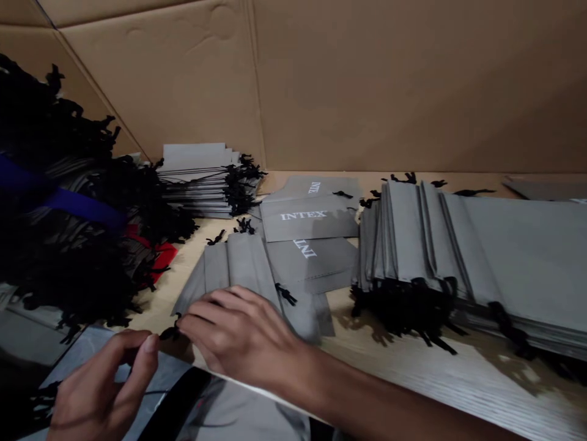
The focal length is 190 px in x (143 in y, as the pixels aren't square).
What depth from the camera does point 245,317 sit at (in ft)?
0.606

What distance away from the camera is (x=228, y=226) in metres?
0.396

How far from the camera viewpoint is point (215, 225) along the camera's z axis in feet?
1.325

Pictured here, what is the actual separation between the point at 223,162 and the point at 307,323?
1.563 feet

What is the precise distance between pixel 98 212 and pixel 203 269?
0.184 m

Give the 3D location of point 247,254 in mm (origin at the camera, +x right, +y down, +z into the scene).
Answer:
(-73, 73, 302)

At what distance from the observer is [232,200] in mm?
397

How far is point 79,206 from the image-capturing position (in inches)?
6.77

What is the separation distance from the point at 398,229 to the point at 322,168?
0.421m

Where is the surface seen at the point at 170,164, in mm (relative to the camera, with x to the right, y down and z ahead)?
(-319, -197, 438)

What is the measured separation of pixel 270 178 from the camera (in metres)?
0.578

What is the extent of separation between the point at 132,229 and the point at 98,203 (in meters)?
0.077

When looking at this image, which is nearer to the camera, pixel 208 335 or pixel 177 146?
pixel 208 335

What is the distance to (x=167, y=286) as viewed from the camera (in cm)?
28.3

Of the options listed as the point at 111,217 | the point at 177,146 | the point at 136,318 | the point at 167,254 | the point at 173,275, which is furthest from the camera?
the point at 177,146

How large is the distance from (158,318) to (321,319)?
0.231 meters

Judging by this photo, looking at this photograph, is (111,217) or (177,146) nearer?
(111,217)

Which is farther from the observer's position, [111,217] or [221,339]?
[111,217]

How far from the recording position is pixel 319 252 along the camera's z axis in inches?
13.57

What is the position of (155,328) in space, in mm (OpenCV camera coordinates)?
(-193, 206, 236)

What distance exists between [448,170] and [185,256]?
65.1 centimetres

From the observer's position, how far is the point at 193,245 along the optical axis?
35.6cm

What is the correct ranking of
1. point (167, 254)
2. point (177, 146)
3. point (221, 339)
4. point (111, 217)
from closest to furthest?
point (221, 339) → point (111, 217) → point (167, 254) → point (177, 146)
